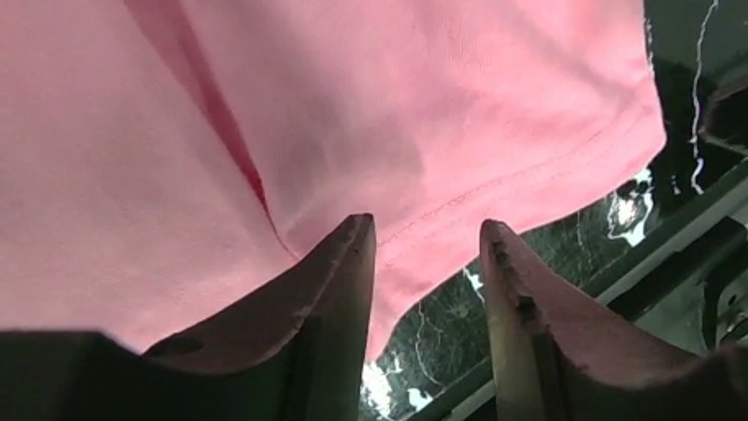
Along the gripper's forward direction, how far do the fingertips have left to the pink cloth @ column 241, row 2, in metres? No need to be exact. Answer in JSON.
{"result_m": 0.02}
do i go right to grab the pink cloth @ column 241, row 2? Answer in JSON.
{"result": false}
